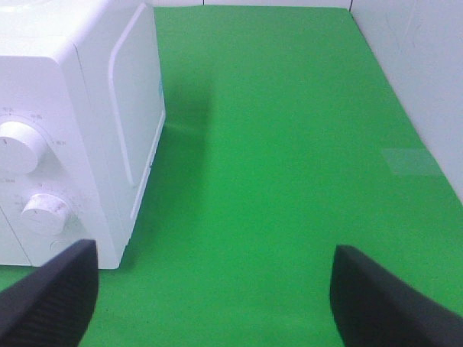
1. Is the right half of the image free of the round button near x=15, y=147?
Yes.
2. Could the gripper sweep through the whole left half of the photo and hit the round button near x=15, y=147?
Yes.
